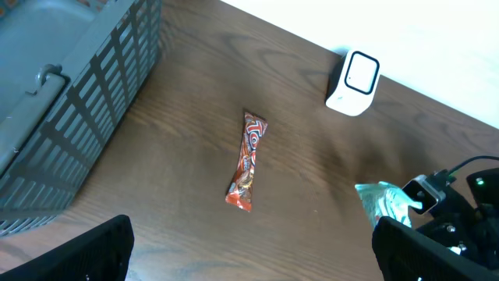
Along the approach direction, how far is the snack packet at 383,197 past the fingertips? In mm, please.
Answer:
approx. 165 millimeters
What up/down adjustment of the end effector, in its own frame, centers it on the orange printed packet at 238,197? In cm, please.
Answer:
22.0 centimeters down
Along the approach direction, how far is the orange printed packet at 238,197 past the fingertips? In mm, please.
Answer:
approx. 292 millimeters
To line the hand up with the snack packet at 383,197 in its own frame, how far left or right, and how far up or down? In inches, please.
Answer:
6.1 inches to the right, 4.6 inches down
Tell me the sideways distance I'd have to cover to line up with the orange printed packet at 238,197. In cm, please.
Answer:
2.3 centimeters to the left
